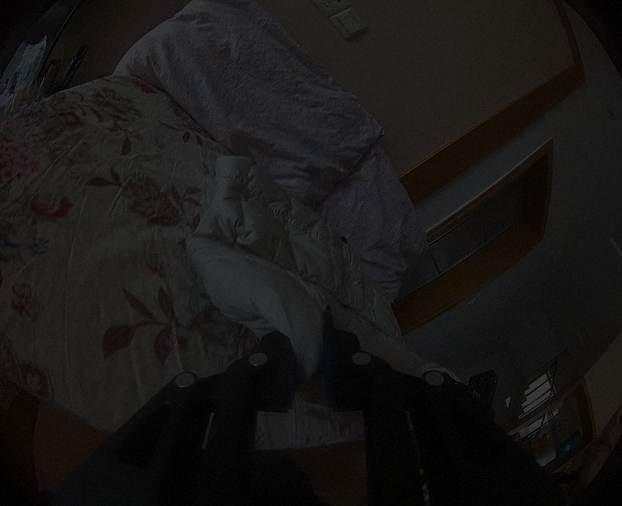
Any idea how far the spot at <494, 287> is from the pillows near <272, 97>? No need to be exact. 2.2 meters
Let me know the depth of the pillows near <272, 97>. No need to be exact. 0.5 meters
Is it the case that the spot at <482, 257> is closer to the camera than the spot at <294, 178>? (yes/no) no
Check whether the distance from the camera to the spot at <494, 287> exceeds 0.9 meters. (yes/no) yes
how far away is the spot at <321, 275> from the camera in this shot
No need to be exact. 0.4 meters
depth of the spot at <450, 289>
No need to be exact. 1.7 meters
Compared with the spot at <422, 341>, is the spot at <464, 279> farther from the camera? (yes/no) no
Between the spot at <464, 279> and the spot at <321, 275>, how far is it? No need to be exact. 1.8 meters
